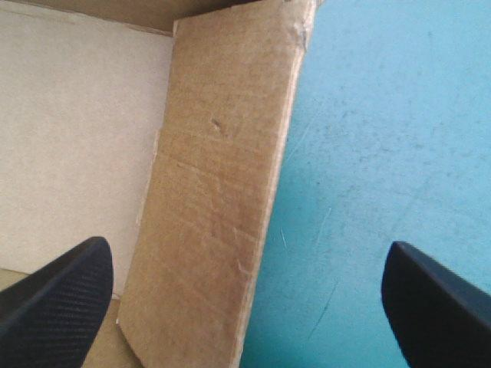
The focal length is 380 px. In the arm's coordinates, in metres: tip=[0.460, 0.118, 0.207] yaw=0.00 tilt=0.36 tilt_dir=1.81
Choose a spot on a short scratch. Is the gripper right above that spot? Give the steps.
Short scratch: pixel (327, 303)
Where the gripper would land: (250, 256)
Offset right in the image ≈ 0.045 m
Offset up in the image ≈ -0.060 m
Image right, in the arm's axes = (cos(yaw), sin(yaw)) = (cos(0.00), sin(0.00)) = (1.000, 0.000)
Image up, in the arm's axes = (-sin(yaw), cos(yaw)) = (0.000, 1.000)
Move = offset right × image right + offset up × image up = 0.045 × (1.000, 0.000) + (-0.060) × (0.000, 1.000) = (0.045, -0.060) m
New position = tip + move = (0.460, 0.118) + (0.045, -0.060) = (0.505, 0.058) m
Length of the move = √(0.045² + (-0.060)²) = 0.075 m
Lined up (within 0.02 m)? 0.075 ≥ 0.02, so no
